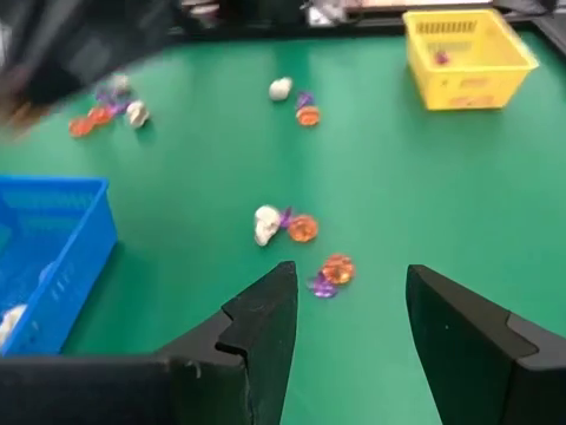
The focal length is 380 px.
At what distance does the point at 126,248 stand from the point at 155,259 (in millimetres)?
29

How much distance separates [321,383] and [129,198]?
242 mm

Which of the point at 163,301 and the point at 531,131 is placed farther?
the point at 531,131

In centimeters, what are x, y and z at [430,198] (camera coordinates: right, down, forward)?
(13.6, -1.2, 33.9)

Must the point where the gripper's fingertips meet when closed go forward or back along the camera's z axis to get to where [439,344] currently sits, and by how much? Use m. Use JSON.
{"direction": "back", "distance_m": 0.030}

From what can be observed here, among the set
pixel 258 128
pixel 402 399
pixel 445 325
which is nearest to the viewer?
pixel 445 325

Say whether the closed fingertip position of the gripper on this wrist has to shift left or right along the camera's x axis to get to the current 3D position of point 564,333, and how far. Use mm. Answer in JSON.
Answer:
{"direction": "right", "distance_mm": 174}

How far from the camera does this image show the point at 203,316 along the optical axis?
0.929 feet

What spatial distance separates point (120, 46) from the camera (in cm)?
20.6

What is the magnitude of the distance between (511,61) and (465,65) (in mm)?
78

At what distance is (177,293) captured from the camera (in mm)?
298

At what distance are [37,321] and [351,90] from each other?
38.8 centimetres

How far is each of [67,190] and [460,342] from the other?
1.026 feet

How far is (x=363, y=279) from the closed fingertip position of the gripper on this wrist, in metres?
0.19

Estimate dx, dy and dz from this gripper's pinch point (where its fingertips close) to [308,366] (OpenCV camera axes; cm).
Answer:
(-0.3, 8.3, 14.4)

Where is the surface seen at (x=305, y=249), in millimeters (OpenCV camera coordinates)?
(20, 31, 314)

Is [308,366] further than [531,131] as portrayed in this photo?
No

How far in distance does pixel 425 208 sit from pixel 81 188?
281 millimetres

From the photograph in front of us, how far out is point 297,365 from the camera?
9.97 inches

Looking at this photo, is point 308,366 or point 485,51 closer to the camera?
point 308,366

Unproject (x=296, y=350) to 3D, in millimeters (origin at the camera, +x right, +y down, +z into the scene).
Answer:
(10, 94, 260)

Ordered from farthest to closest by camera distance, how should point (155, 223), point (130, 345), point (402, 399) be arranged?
point (155, 223)
point (130, 345)
point (402, 399)

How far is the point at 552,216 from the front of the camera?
314mm

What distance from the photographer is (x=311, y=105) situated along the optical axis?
1.468 ft

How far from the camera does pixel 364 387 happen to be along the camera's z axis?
0.782ft

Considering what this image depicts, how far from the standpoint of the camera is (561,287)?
269mm

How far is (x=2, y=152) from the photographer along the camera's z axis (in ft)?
1.42
